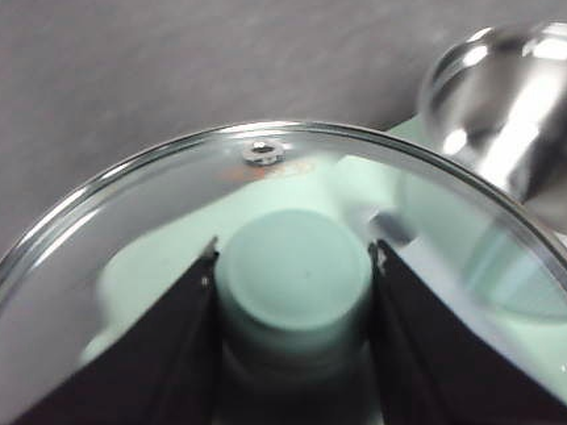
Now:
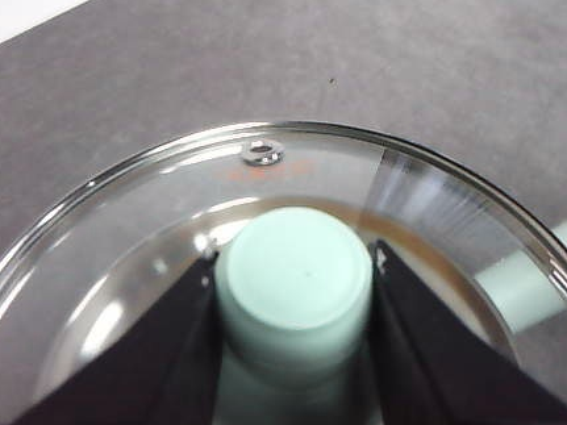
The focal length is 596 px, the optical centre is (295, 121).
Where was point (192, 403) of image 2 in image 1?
on the gripper
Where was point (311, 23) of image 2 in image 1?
out of view
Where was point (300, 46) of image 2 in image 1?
out of view
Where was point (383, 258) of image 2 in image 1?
on the gripper
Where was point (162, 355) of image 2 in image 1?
on the gripper
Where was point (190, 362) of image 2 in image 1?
on the gripper
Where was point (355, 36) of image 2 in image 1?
out of view
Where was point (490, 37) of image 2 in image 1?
out of view
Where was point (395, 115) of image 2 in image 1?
out of view
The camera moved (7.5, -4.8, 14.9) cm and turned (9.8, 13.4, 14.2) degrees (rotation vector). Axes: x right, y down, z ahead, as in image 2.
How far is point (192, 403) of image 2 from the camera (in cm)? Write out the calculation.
Match in image 1: it moves with the camera, so can't triangulate
Depth ≈ 8.8 cm
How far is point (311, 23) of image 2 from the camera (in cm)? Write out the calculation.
Match in image 1: out of view, so can't triangulate
Depth ≈ 61.8 cm
